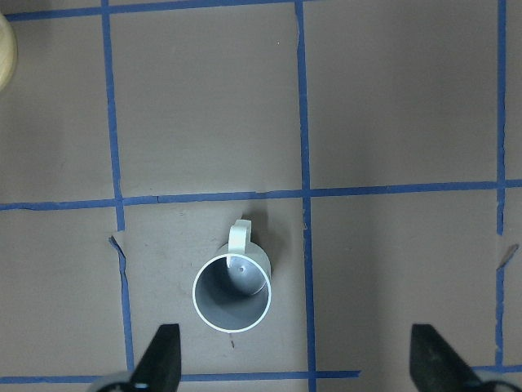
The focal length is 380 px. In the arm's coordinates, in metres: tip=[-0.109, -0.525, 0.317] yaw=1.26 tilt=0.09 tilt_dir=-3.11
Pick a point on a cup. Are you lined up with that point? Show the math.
Cup: pixel (232, 289)
Going straight down, the gripper lands at: (282, 234)
Error right in the image ≈ -0.065 m
Error up in the image ≈ -0.069 m
Image right, in the arm's axes = (cos(yaw), sin(yaw)) = (cos(1.26), sin(1.26)) = (0.306, 0.952)
Image up, in the arm's axes = (-sin(yaw), cos(yaw)) = (-0.952, 0.306)
Move = error right × image right + error up × image up = -0.065 × (0.306, 0.952) + (-0.069) × (-0.952, 0.306) = (0.046, -0.083) m
Target = tip + move = (-0.109, -0.525) + (0.046, -0.083) = (-0.063, -0.608) m
Length of the move = √(0.046² + (-0.083)²) = 0.095 m
Lined up (within 0.02 m)? 0.095 ≥ 0.02, so no
